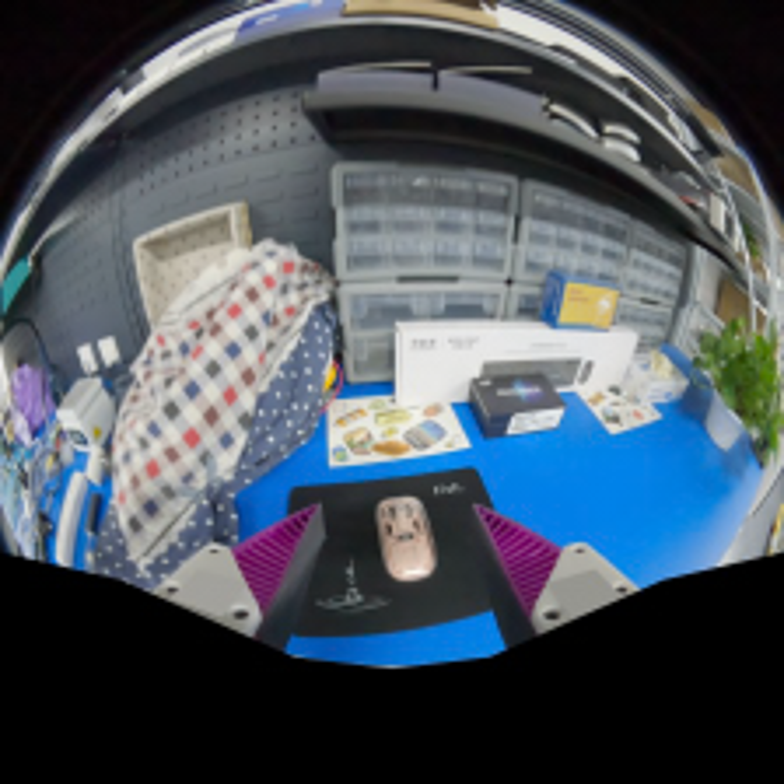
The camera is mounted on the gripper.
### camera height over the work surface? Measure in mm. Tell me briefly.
The camera is 344 millimeters above the work surface.

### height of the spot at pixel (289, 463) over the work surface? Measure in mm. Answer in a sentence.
The spot at pixel (289, 463) is 0 millimeters above the work surface.

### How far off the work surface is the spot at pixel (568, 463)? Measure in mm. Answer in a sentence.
Relative to the work surface, the height of the spot at pixel (568, 463) is 0 millimeters.

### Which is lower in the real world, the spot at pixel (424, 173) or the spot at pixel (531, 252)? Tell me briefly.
The one that's lower is the spot at pixel (531, 252).

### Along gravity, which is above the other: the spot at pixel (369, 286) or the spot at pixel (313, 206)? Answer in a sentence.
Of the spot at pixel (369, 286) and the spot at pixel (313, 206), the spot at pixel (313, 206) is higher.

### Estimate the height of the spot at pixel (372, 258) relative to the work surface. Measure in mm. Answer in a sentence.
The spot at pixel (372, 258) is 241 millimeters above the work surface.

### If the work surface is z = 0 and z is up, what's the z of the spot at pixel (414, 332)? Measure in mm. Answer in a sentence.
The spot at pixel (414, 332) is 142 millimeters above the work surface.

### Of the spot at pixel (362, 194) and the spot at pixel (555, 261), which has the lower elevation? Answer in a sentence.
Of the spot at pixel (362, 194) and the spot at pixel (555, 261), the spot at pixel (555, 261) is lower.

